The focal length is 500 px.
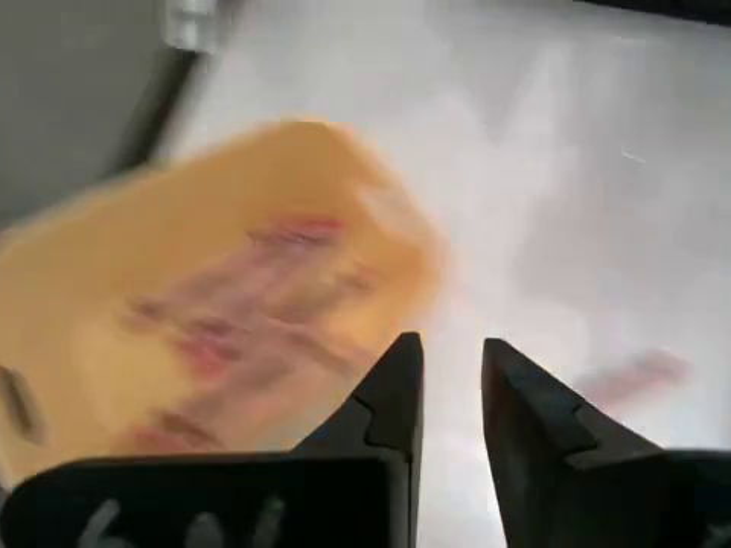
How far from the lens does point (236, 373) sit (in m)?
0.206

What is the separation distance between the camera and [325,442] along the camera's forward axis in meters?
0.062

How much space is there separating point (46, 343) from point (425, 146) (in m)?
0.205

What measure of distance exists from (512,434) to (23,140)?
1.316m

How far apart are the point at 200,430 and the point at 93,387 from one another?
47mm

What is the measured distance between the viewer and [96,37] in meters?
1.260

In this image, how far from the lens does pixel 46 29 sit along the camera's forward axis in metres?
1.273

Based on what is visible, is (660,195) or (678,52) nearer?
(660,195)

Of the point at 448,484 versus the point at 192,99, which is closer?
the point at 448,484

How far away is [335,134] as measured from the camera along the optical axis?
0.203 meters

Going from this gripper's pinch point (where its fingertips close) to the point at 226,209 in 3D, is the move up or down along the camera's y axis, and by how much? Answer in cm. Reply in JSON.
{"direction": "up", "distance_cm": 4.7}

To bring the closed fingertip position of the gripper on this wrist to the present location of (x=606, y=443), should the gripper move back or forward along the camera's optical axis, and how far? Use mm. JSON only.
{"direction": "back", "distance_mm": 49}

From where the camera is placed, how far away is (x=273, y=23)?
326mm

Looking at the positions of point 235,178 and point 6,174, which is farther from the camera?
point 6,174

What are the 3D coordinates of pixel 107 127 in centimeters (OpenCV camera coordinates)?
(-56.6, -32.4, 113.3)

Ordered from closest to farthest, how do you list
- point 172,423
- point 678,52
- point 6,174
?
point 172,423
point 678,52
point 6,174

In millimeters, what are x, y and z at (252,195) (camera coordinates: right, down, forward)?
(-49, -34, 219)

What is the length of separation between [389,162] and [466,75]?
3.58 inches

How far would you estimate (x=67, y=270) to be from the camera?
0.194 meters

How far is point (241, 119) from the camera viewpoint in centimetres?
28.9

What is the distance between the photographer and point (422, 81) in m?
0.309

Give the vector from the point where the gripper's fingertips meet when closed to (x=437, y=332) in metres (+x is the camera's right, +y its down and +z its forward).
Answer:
(0.016, 0.009, 0.129)

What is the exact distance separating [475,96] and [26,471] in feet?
0.932

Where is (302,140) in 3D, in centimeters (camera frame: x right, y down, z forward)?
(-2.6, -5.5, 20.8)

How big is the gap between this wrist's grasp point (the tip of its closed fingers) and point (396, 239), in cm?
10.7

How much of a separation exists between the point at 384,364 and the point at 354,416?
0.020 m

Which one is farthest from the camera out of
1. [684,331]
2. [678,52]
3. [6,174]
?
[6,174]
